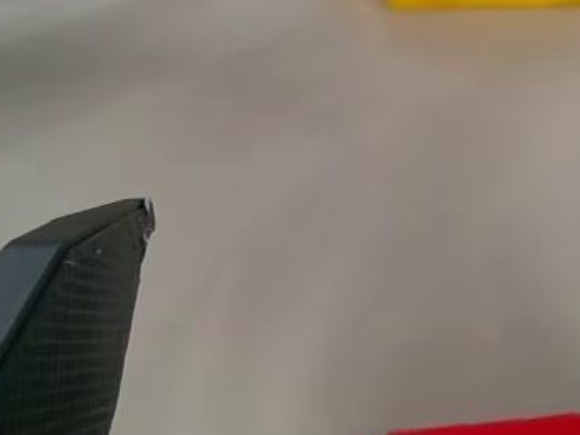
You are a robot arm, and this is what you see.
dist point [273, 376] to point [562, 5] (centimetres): 31.9
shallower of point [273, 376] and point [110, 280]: point [110, 280]
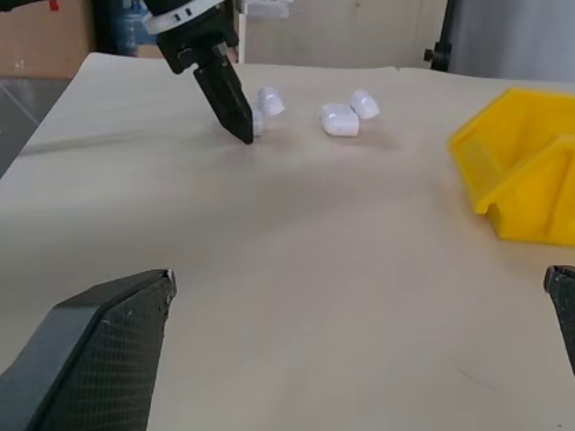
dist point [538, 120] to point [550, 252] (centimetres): 13.9
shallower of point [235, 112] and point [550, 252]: point [550, 252]
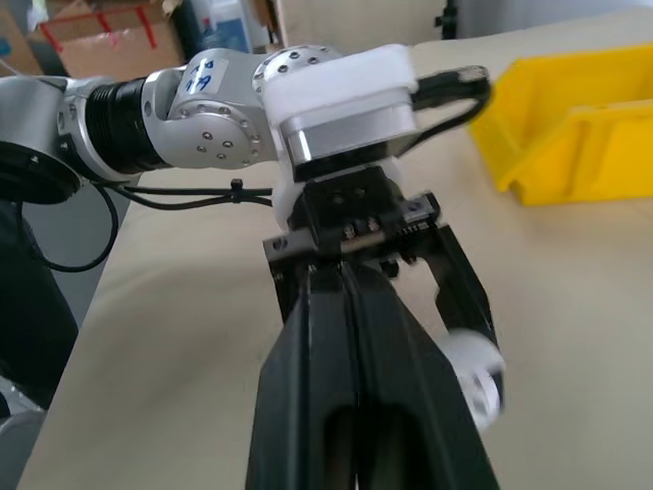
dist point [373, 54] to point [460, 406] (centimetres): 11.2
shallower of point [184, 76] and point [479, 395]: point [479, 395]
